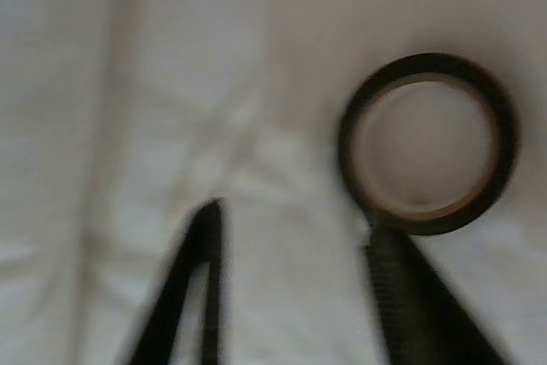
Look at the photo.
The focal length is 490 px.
### What distance is the black tape roll from the camera at, in mm?
152 mm

### the black tape roll how wide
Give it in mm.
57 mm

